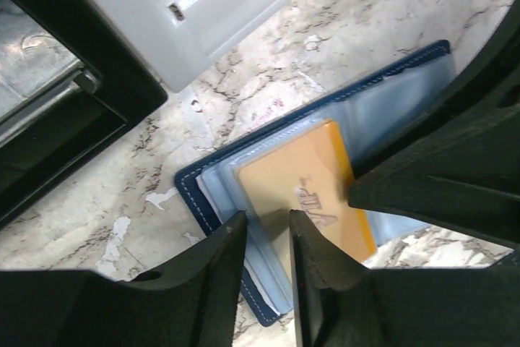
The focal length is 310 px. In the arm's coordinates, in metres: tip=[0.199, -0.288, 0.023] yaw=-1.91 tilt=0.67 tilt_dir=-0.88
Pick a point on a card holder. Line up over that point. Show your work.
Card holder: at (402, 105)
Going straight down, the gripper lands at: (264, 212)
Error right in the picture ≈ 0.079 m
Error up in the picture ≈ 0.049 m
Picture right, in the arm's axes = (cos(yaw), sin(yaw)) = (cos(-1.91), sin(-1.91)) = (-0.333, -0.943)
Picture up, in the arm's axes = (-sin(yaw), cos(yaw)) = (0.943, -0.333)
Move = error right × picture right + error up × picture up = 0.079 × (-0.333, -0.943) + 0.049 × (0.943, -0.333) = (0.020, -0.091) m
New position = tip + move = (0.199, -0.288) + (0.020, -0.091) = (0.219, -0.379) m
Distance to move = √(0.020² + (-0.091)²) = 0.093 m
Lined up already (within 0.02 m)? 0.093 ≥ 0.02, so no
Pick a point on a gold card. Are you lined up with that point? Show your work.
Gold card: at (298, 178)
Going straight down, the gripper lands at: (264, 212)
Error right in the picture ≈ 0.018 m
Error up in the picture ≈ 0.016 m
Picture right, in the arm's axes = (cos(yaw), sin(yaw)) = (cos(-1.91), sin(-1.91)) = (-0.333, -0.943)
Picture up, in the arm's axes = (-sin(yaw), cos(yaw)) = (0.943, -0.333)
Move = error right × picture right + error up × picture up = 0.018 × (-0.333, -0.943) + 0.016 × (0.943, -0.333) = (0.009, -0.022) m
New position = tip + move = (0.199, -0.288) + (0.009, -0.022) = (0.208, -0.310) m
Distance to move = √(0.009² + (-0.022)²) = 0.024 m
Lined up (within 0.02 m)? 0.024 ≥ 0.02, so no
